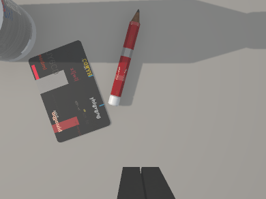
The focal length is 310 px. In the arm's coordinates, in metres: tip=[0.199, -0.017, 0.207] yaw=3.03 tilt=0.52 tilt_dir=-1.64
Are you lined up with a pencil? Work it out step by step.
Pencil: pixel (125, 60)
Spot straight below the gripper: (121, 108)
Gap right in the image ≈ 0.003 m
Gap up in the image ≈ 0.045 m
Image right, in the arm's axes = (cos(yaw), sin(yaw)) = (cos(3.03), sin(3.03)) = (-0.994, 0.111)
Image up, in the arm's axes = (-sin(yaw), cos(yaw)) = (-0.111, -0.994)
Move = gap right × image right + gap up × image up = 0.003 × (-0.994, 0.111) + 0.045 × (-0.111, -0.994) = (-0.008, -0.044) m
Target = tip + move = (0.199, -0.017) + (-0.008, -0.044) = (0.191, -0.061) m
Distance to move = √((-0.008)² + (-0.044)²) = 0.045 m
Lined up (within 0.02 m)? 0.045 ≥ 0.02, so no
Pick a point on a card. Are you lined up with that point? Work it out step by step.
Card: pixel (69, 91)
Spot straight below the gripper: (121, 108)
Gap right in the image ≈ -0.049 m
Gap up in the image ≈ 0.017 m
Image right, in the arm's axes = (cos(yaw), sin(yaw)) = (cos(3.03), sin(3.03)) = (-0.994, 0.111)
Image up, in the arm's axes = (-sin(yaw), cos(yaw)) = (-0.111, -0.994)
Move = gap right × image right + gap up × image up = -0.049 × (-0.994, 0.111) + 0.017 × (-0.111, -0.994) = (0.047, -0.022) m
Target = tip + move = (0.199, -0.017) + (0.047, -0.022) = (0.246, -0.039) m
Distance to move = √(0.047² + (-0.022)²) = 0.052 m
Lined up (within 0.02 m)? 0.052 ≥ 0.02, so no
